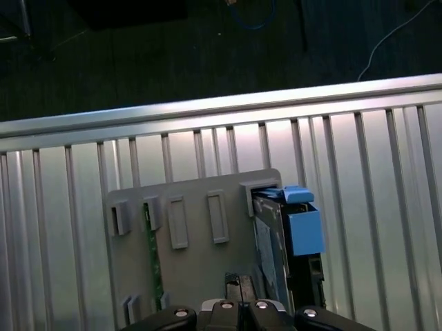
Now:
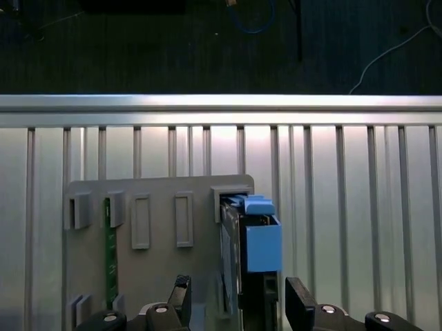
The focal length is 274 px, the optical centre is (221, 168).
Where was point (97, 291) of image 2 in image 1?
[143, 291]
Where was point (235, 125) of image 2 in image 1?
[257, 123]
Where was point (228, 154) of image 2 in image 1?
[252, 151]
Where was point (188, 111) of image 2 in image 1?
[211, 114]
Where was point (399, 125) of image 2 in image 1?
[417, 105]
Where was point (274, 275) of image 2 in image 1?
[318, 257]
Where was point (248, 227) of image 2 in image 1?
[290, 215]
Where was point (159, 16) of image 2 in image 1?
[162, 23]
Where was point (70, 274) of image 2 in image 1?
[117, 277]
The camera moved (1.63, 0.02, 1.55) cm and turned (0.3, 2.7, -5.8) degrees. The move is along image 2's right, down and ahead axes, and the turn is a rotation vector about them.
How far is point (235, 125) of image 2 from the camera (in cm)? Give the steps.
Match in image 1: (257, 123)
Lens distortion: small
With the camera's turn undone = (257, 123) rotated by (-0.3, -2.7, 5.8) degrees = (248, 128)
Disparity in x = 248 - 235 = 13 px
Pixels from centre = 248 - 221 = 27 px
Depth = (focal length × move right - pixels from centre × move ahead) / disparity = (274 × 1.63 - 27 × 1.55) / 13 = (446.62 - 41.85) / 13 = 404.77 / 13 = 31.1 cm
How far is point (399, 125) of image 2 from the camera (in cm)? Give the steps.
Match in image 1: (417, 105)
Lens distortion: small
With the camera's turn undone = (417, 105) rotated by (-0.3, -2.7, 5.8) degrees = (403, 127)
Disparity in x = 403 - 399 = 4 px, too small to triangulate
Depth ≈ 33.3 cm
